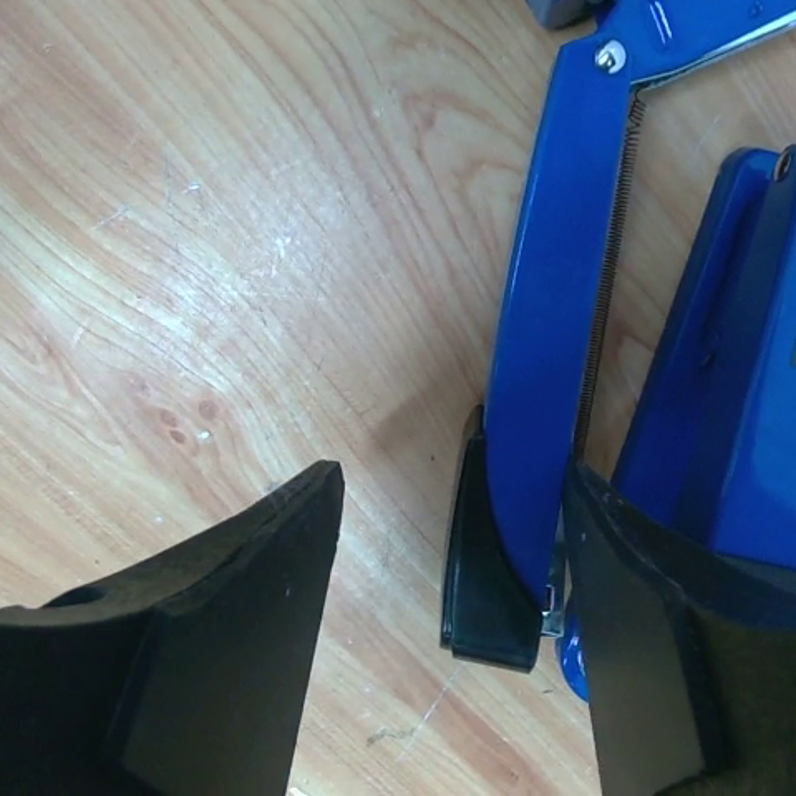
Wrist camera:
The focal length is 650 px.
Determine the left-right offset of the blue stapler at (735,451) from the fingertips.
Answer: 5.6 centimetres right
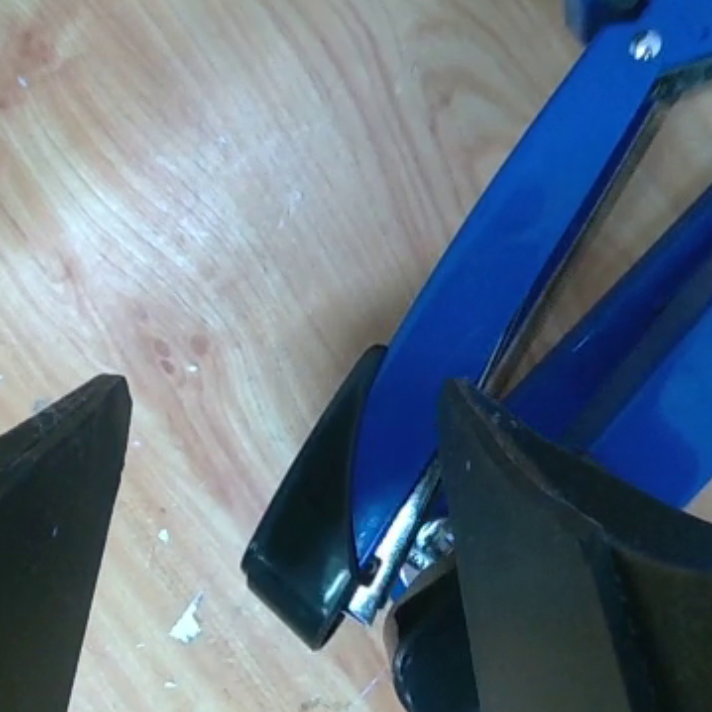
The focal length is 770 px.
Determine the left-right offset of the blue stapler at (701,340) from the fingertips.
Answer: 8.1 centimetres right
